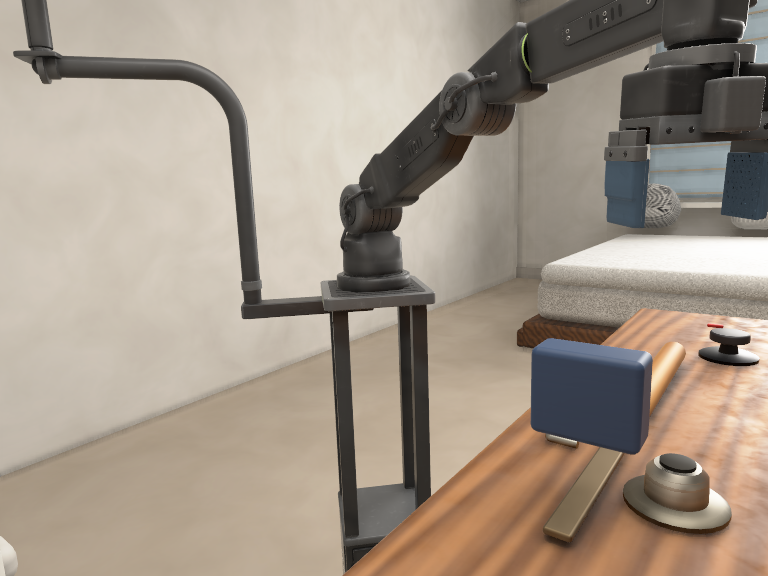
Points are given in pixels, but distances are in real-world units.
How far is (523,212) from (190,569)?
5162mm

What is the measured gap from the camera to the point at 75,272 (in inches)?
91.86

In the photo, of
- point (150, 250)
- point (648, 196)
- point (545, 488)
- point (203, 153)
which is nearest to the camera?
point (545, 488)

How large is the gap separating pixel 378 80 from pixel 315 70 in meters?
0.650

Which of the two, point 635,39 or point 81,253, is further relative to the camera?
point 81,253

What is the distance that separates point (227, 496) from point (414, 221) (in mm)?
2876

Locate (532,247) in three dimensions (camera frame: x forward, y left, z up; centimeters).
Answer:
(600.6, -164.7, 44.9)

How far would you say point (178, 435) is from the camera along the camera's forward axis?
8.122ft

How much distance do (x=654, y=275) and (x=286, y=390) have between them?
2.166m

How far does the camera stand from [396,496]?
1.114m

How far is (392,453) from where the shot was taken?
88.05 inches

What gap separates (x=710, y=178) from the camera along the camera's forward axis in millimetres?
4881

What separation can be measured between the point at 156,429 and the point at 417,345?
204.4 centimetres

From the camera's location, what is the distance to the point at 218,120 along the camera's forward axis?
2843 mm

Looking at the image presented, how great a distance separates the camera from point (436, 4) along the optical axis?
439.5cm

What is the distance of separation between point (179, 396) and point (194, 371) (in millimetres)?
145

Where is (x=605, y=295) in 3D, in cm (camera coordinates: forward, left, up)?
(325.6, -133.2, -4.5)

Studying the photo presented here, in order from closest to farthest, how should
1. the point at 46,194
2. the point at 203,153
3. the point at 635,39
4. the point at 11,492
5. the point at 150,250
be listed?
1. the point at 635,39
2. the point at 11,492
3. the point at 46,194
4. the point at 150,250
5. the point at 203,153

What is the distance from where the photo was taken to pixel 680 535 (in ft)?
1.704

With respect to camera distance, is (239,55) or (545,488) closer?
(545,488)

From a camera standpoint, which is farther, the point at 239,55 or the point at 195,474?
the point at 239,55

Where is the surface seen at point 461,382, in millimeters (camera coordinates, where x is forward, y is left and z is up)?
(3000, -429, -524)

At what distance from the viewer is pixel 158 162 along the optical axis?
2.595 meters
